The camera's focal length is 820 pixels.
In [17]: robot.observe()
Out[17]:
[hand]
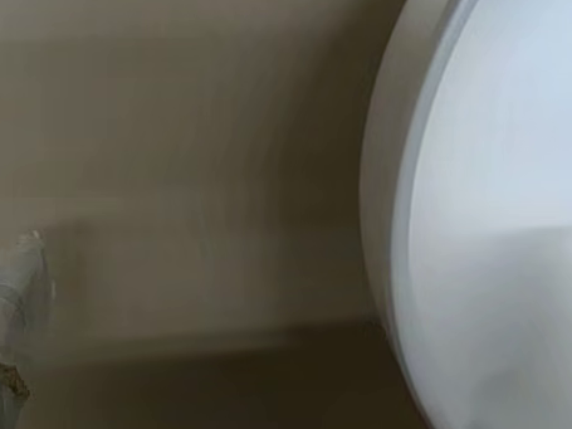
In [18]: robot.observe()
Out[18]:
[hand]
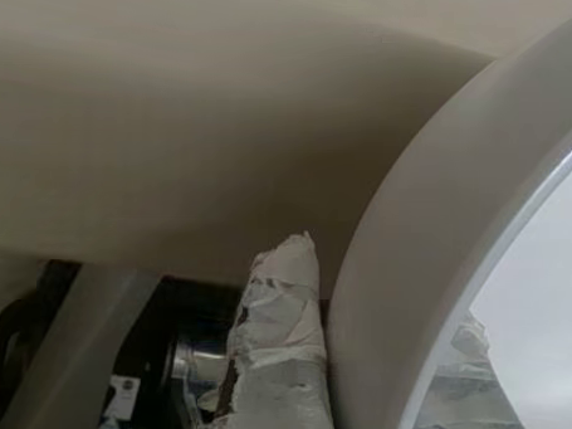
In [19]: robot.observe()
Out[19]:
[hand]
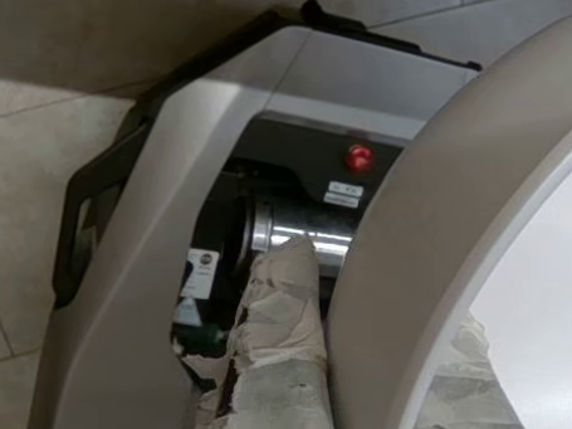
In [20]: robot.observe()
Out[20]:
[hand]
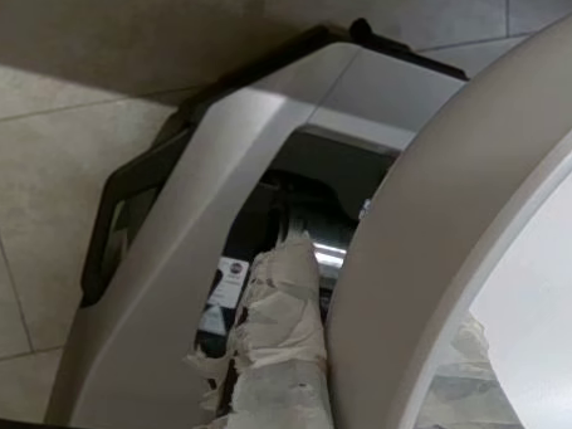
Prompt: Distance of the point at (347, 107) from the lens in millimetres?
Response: It's 888 mm away.

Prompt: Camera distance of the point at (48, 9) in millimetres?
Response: It's roughly 1007 mm from the lens.

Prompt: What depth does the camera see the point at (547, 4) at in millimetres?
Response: The depth is 1131 mm.

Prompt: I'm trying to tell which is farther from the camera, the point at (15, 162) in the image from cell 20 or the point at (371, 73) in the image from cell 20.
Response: The point at (15, 162) in the image from cell 20 is the farther one.

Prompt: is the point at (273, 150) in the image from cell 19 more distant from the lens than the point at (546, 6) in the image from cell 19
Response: no

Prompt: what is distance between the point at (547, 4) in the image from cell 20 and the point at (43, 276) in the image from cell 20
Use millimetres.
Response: Somewhere around 768 mm.

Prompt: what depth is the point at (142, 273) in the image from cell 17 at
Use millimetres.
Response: 160 mm, roughly.

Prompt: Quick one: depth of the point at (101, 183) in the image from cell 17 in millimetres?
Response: About 153 mm.

